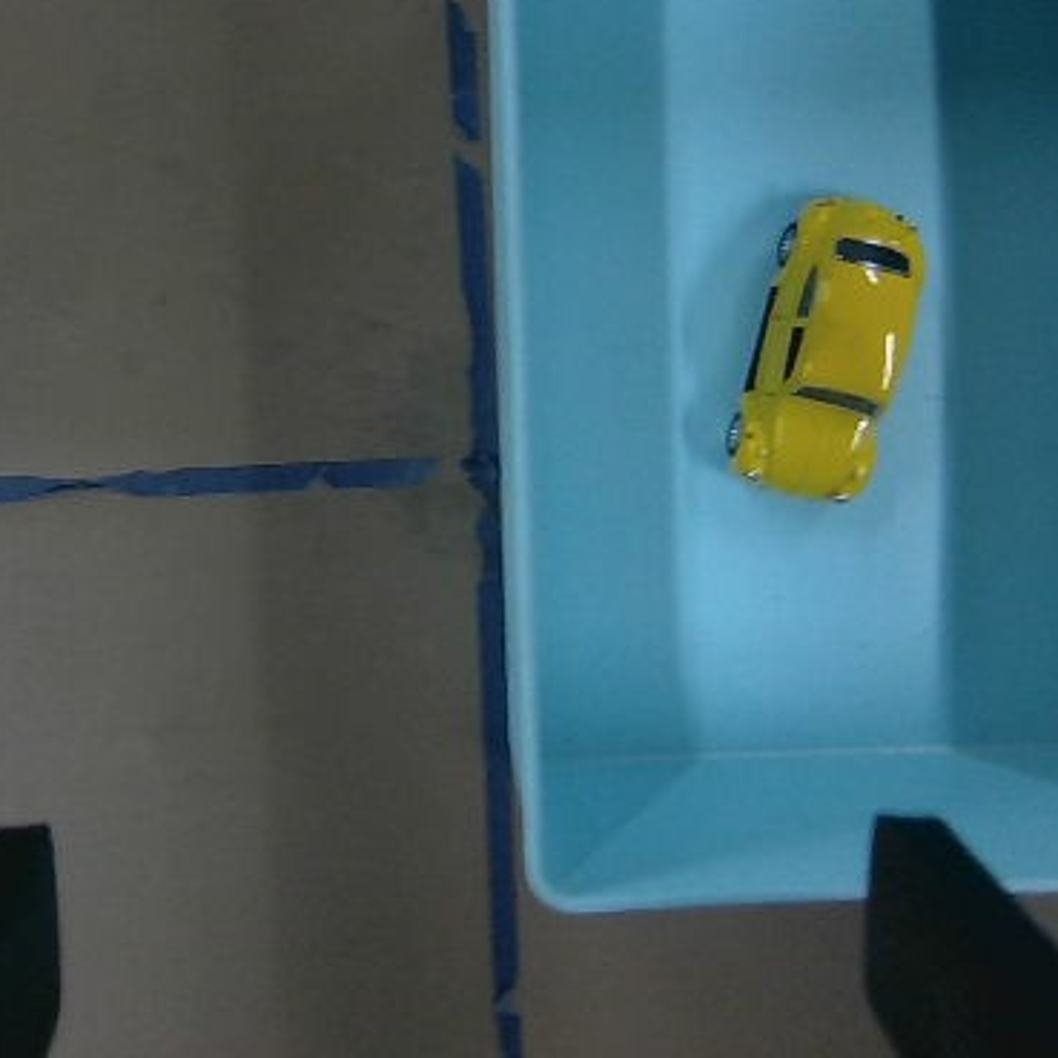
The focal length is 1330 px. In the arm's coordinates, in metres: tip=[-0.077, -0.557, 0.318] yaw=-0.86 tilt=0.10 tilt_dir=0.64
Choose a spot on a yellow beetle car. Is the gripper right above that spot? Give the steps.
Yellow beetle car: pixel (821, 345)
Spot straight below the gripper: (387, 537)
Error right in the picture ~ 0.144 m
Error up in the picture ~ 0.066 m
Picture right, in the arm's axes = (cos(yaw), sin(yaw)) = (cos(-0.86), sin(-0.86)) = (0.652, -0.758)
Picture up, in the arm's axes = (-sin(yaw), cos(yaw)) = (0.758, 0.652)
Move = error right * picture right + error up * picture up = 0.144 * (0.652, -0.758) + 0.066 * (0.758, 0.652) = (0.144, -0.066) m
New position = tip + move = (-0.077, -0.557) + (0.144, -0.066) = (0.067, -0.623) m
Length of the move = sqrt(0.144**2 + (-0.066)**2) = 0.158 m
Lined up (within 0.02 m)? 0.158 >= 0.02, so no
